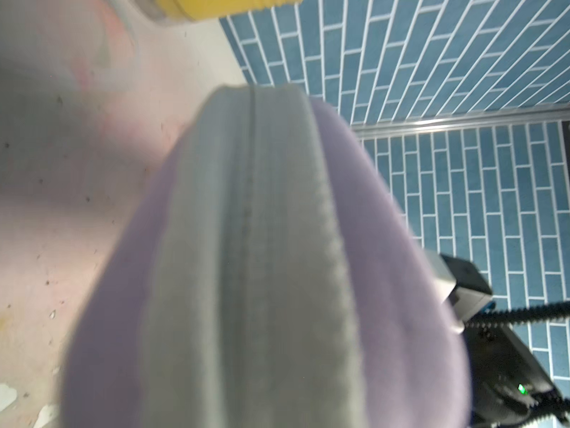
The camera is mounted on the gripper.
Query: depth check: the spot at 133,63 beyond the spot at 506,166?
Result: no
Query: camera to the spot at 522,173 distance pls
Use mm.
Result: roughly 707 millimeters
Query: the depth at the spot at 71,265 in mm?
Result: roughly 165 millimeters
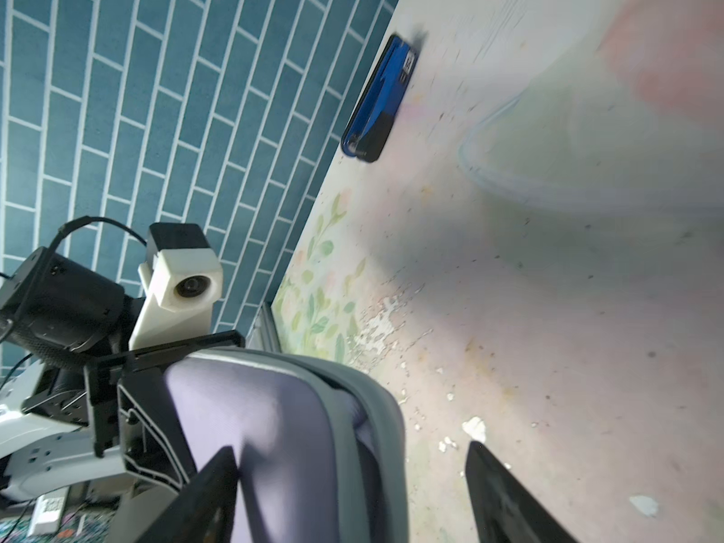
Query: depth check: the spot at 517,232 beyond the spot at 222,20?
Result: no
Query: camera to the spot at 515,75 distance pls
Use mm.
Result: roughly 298 millimeters
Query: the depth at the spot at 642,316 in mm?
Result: roughly 188 millimeters
